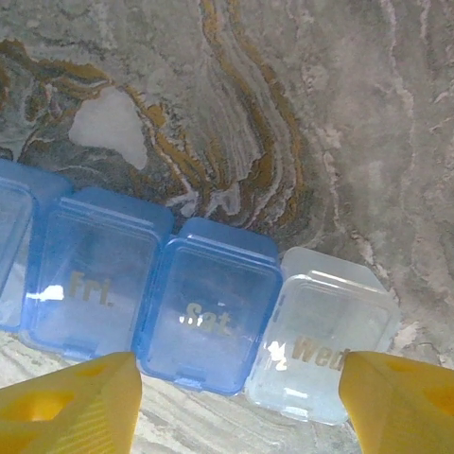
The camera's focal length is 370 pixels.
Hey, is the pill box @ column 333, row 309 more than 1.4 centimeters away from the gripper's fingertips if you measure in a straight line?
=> yes
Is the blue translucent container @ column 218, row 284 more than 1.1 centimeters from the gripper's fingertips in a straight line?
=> yes
